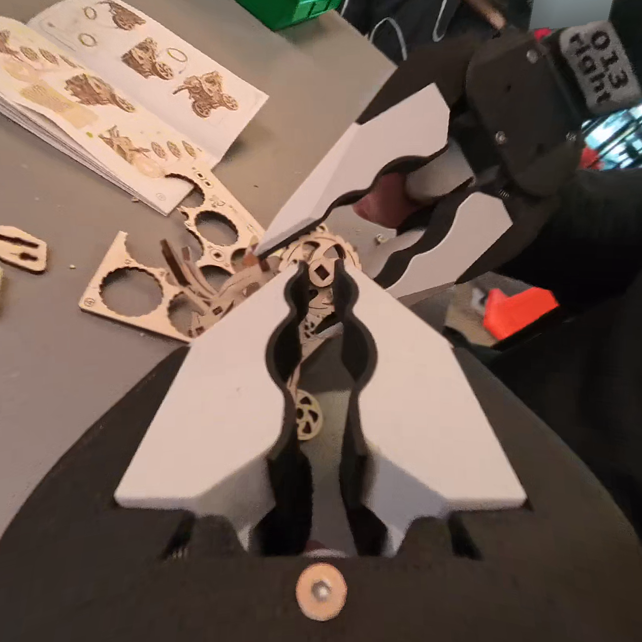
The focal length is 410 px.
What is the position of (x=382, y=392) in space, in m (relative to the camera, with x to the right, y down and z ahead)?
(0.012, 0.014, 0.082)

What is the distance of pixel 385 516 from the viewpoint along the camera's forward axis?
0.07m

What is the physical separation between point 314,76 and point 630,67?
1.493ft

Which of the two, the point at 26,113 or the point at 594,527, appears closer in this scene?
the point at 594,527

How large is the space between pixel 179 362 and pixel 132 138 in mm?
258

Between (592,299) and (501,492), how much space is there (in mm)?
373

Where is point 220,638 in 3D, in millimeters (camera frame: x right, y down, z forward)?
(-11, 35, 47)

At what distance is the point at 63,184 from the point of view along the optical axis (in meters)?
0.25

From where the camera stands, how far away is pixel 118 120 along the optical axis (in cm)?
28.3

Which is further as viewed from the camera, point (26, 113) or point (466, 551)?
point (26, 113)

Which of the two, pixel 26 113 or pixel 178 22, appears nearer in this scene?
pixel 26 113

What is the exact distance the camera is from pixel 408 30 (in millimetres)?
1295

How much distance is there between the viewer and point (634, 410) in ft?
0.69

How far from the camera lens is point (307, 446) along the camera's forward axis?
24.3cm

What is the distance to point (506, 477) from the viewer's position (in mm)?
67

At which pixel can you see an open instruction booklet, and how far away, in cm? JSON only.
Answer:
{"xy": [90, 85], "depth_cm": 28.4}

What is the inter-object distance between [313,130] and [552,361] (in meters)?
0.34

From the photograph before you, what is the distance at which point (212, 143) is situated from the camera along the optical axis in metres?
0.33
